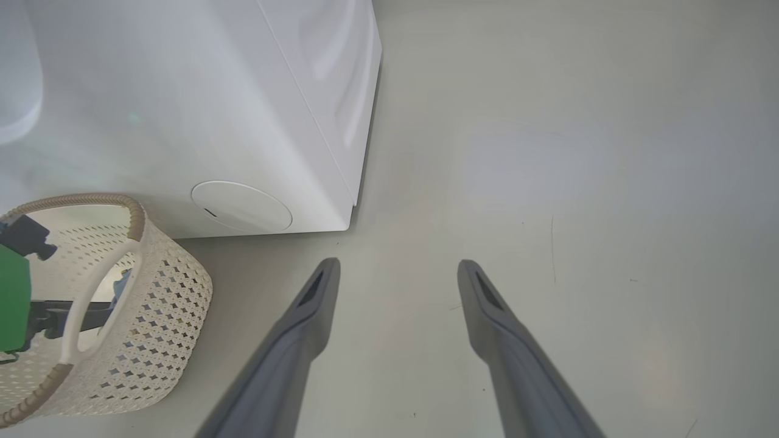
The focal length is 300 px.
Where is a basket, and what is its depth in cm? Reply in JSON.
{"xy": [109, 379], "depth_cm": 24.4}
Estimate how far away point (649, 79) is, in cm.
41.4
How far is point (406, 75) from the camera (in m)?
0.543
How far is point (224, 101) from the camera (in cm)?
20.8
